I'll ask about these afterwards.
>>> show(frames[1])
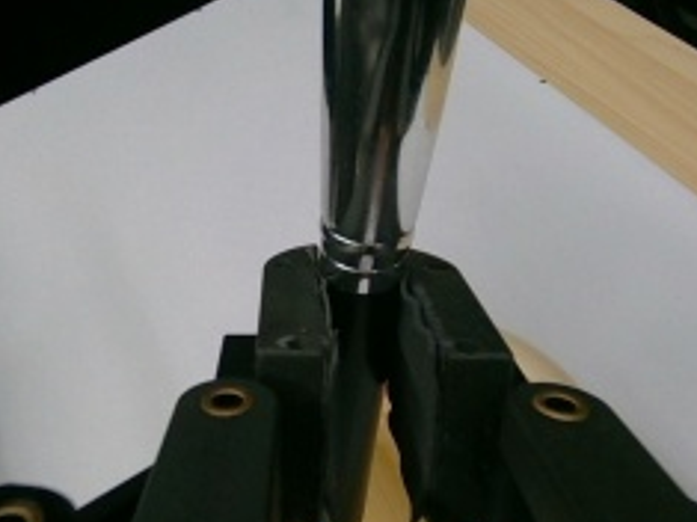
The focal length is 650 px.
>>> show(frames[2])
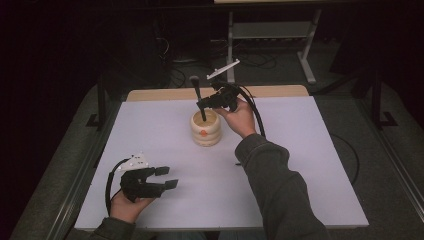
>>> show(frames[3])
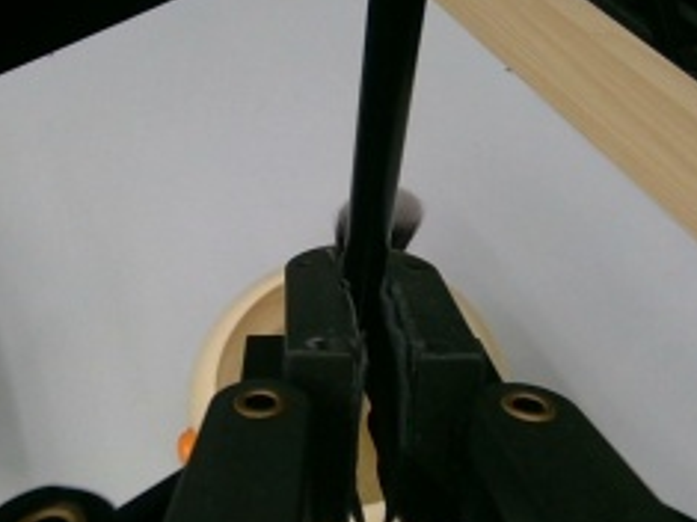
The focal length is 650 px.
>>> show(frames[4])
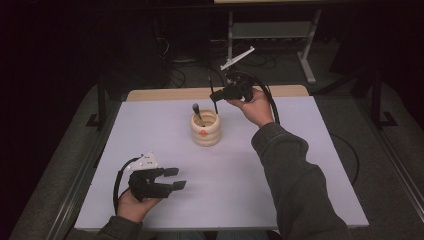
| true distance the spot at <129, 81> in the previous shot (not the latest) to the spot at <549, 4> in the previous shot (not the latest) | 0.302 m |
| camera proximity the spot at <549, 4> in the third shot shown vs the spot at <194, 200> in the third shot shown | The spot at <194, 200> in the third shot shown |
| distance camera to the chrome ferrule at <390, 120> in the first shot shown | 0.075 m |
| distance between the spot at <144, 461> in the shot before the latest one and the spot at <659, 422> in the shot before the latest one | 0.226 m |
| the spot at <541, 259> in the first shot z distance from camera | 0.301 m |
